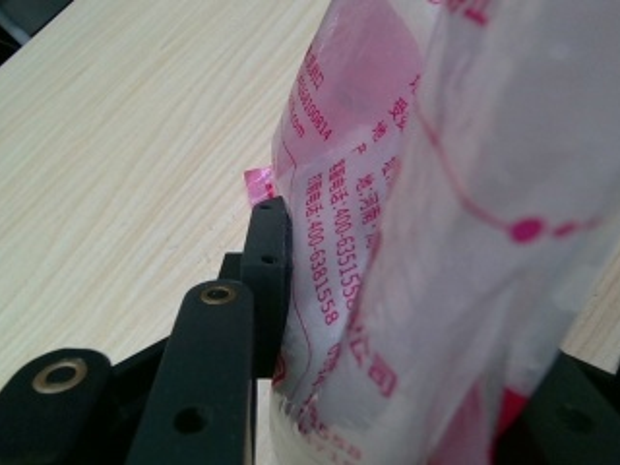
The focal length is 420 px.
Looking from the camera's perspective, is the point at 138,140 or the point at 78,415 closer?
the point at 78,415

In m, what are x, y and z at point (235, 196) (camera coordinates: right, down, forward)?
(-0.034, -0.017, 0.194)

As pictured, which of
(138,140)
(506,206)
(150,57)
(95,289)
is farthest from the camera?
(150,57)

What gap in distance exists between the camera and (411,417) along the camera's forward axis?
58mm

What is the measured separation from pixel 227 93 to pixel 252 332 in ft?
0.633

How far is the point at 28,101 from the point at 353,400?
1.149 ft

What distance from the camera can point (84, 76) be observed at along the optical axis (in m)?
0.296

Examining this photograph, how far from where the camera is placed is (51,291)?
0.671 ft

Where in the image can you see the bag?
[473, 146]

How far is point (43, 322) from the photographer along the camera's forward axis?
0.196 m

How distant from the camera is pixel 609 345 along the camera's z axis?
12.1 centimetres

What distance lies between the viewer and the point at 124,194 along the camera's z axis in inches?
8.69

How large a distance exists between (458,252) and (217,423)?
0.035 meters

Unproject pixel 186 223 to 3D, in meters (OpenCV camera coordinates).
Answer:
(-0.058, -0.004, 0.196)

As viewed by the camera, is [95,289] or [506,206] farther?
[95,289]

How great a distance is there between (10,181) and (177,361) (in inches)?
10.75

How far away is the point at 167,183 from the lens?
0.701 ft

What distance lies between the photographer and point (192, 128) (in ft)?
0.747
